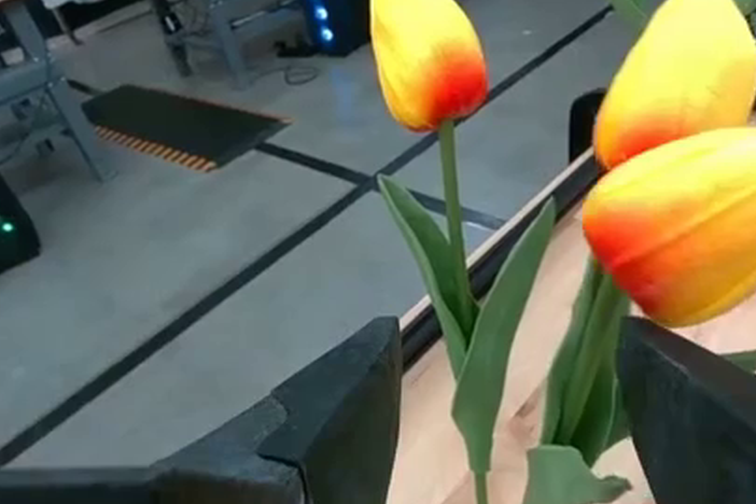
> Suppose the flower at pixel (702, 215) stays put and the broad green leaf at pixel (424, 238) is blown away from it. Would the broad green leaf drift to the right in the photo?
no
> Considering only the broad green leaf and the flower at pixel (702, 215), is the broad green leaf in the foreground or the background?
the background
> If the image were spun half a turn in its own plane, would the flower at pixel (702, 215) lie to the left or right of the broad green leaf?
left
